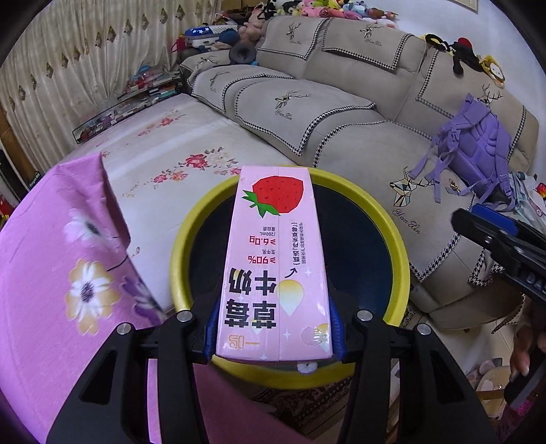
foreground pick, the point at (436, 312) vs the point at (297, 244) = the point at (297, 244)
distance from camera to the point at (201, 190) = 0.878 meters
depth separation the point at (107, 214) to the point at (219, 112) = 1.114 meters
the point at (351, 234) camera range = 0.248 meters
